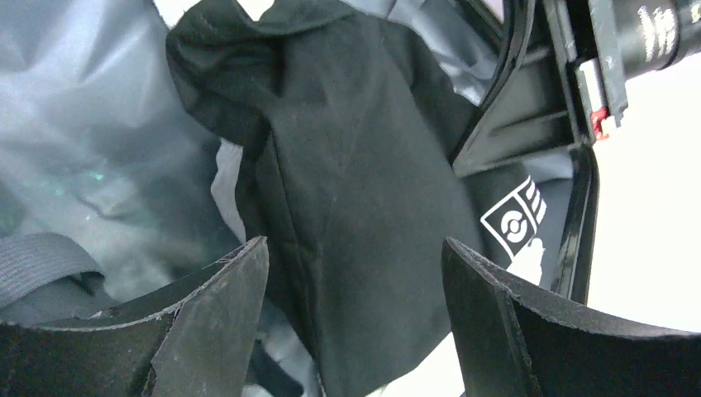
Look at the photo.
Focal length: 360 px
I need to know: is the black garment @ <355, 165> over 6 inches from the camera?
Yes.
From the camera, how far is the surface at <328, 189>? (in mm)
I'd say 189 millimeters.
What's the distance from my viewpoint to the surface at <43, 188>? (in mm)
Roughly 194 millimeters from the viewpoint.
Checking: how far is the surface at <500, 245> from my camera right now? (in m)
I'd estimate 0.243 meters.
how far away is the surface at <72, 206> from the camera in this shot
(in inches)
Close to 7.7 inches.
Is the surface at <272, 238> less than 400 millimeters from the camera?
Yes.
